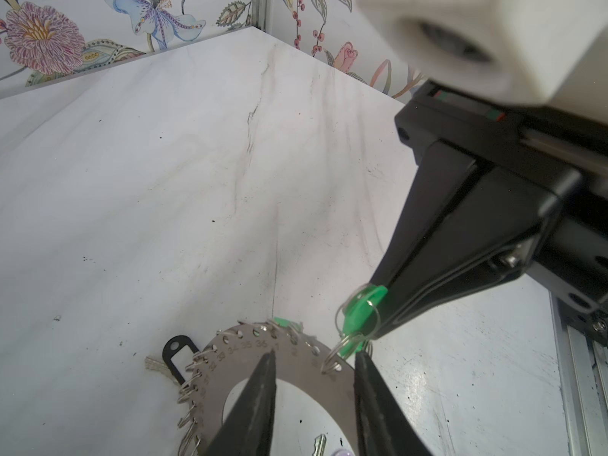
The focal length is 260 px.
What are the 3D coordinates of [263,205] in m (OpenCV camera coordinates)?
(-0.048, -0.027, 0.314)

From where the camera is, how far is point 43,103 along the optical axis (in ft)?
1.109

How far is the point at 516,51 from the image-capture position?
0.112ft

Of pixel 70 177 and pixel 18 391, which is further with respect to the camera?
pixel 70 177

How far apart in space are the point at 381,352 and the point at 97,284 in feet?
0.847

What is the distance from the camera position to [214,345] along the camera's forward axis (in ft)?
0.488

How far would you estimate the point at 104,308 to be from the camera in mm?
220

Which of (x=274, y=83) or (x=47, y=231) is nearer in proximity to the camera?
(x=47, y=231)

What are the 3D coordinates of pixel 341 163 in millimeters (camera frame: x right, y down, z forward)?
(58, -94, 390)

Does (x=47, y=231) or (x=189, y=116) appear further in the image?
(x=189, y=116)

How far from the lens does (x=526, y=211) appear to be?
7.6cm

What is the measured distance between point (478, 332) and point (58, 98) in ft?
1.911

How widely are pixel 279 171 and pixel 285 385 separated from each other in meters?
0.239

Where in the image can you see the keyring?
[231,355]

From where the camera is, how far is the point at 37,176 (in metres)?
0.277

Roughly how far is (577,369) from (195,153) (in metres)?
0.505

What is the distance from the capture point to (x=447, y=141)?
3.84 inches

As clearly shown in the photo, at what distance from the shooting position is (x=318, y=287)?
266mm
